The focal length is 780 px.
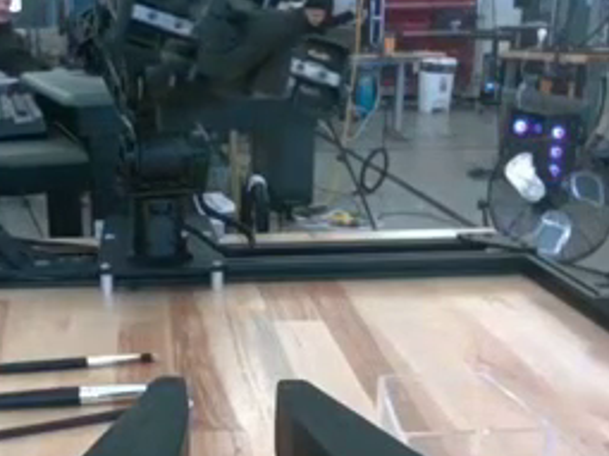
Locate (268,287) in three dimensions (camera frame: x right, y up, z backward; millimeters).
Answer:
(-37, -57, -748)

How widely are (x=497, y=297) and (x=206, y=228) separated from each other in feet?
0.931

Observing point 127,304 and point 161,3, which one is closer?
point 161,3

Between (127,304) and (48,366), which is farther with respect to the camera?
(127,304)

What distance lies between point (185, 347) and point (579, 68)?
4356mm

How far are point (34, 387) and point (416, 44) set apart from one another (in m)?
4.475

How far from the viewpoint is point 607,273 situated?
139.56 inches

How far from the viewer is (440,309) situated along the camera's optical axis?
2.334ft

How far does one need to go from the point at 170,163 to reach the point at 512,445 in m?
0.380

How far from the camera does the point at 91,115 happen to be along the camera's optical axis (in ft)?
3.566

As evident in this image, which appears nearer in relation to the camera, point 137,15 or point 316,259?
point 137,15

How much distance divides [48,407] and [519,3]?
4.522 m

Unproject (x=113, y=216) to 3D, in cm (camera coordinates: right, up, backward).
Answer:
(-21.6, 1.4, -85.9)

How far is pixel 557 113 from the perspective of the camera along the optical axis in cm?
421.7

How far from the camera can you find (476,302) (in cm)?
73.6

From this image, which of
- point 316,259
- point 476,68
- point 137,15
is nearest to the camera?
point 137,15

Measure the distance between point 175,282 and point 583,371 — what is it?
1.160ft

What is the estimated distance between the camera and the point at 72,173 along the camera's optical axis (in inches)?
43.28

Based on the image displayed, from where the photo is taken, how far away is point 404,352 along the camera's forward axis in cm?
61.9

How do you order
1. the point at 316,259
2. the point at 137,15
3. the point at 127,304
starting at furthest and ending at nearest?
the point at 316,259, the point at 127,304, the point at 137,15

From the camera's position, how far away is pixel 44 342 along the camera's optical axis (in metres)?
0.594

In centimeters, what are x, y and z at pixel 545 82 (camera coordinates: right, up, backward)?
(128.4, 79.1, -464.2)

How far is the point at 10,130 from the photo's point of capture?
1.176 m
